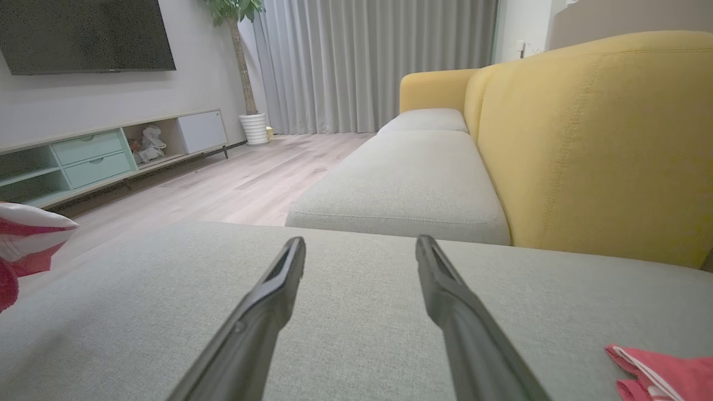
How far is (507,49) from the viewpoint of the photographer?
7.464 ft

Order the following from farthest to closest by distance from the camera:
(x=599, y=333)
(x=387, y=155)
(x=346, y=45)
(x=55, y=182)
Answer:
(x=346, y=45), (x=55, y=182), (x=387, y=155), (x=599, y=333)

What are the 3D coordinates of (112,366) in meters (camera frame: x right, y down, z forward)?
(-0.262, 0.154, 0.281)

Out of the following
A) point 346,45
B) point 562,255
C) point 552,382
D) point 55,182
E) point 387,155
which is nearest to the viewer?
point 552,382

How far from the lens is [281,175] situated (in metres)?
2.213

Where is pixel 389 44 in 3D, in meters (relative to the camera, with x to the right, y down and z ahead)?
(0.398, -2.189, 3.318)

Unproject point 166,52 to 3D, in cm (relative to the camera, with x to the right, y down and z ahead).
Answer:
(-175.4, -157.8, 245.0)

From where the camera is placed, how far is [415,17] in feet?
10.260

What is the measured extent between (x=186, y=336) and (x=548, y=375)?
37.0cm

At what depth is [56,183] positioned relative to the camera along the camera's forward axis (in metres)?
1.678

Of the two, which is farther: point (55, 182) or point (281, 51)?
point (281, 51)

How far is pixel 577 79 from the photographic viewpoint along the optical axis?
43.5 centimetres

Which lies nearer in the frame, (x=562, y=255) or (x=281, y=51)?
(x=562, y=255)

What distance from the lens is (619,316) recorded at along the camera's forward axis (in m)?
0.289

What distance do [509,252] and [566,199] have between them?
0.171m

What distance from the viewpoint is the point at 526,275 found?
14.25 inches

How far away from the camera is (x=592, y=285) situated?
338 mm

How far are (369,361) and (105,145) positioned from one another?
8.031ft

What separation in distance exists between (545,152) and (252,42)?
13.969 ft

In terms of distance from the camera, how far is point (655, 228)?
44.5 cm

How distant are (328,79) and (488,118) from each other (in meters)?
3.111

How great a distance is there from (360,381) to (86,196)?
2.852 metres

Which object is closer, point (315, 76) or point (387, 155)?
point (387, 155)
